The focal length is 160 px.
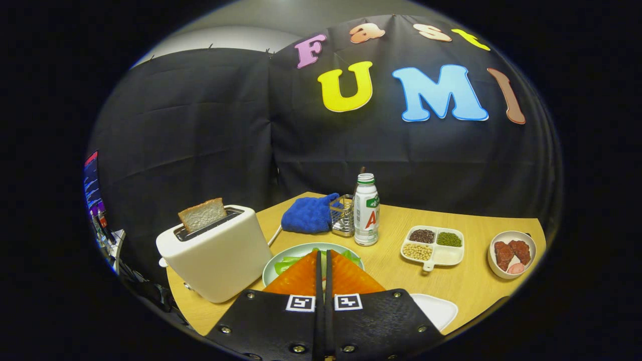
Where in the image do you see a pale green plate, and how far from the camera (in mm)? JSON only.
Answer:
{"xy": [270, 270], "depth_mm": 294}

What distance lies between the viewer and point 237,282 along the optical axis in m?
0.229

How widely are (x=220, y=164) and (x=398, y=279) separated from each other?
1.067m

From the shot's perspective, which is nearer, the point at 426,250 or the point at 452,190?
the point at 426,250

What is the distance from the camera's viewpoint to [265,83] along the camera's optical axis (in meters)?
0.982

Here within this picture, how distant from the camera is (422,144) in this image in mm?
549

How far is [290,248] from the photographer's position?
36.3 centimetres

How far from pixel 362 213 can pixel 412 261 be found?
179 mm

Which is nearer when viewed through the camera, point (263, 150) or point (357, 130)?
point (357, 130)

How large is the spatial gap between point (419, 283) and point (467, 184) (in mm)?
490

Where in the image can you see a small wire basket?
(343, 216)

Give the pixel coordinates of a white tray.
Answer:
(437, 309)

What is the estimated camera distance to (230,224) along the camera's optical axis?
9.55 inches

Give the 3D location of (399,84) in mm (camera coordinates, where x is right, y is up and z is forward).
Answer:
(316, 506, 526)

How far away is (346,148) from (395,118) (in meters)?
0.294

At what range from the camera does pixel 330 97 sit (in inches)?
29.48

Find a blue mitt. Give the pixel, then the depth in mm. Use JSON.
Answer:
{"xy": [308, 213], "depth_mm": 504}

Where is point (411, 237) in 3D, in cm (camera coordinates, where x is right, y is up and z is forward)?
(22.3, -15.3, 37.4)

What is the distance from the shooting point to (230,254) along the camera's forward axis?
0.229 m

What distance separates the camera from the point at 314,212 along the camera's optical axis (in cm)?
50.3

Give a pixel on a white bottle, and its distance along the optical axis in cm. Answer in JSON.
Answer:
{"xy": [366, 210], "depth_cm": 36.7}

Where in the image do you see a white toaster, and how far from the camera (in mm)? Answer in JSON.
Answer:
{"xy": [215, 252], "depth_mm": 202}

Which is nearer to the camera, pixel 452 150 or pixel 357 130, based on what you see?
pixel 452 150
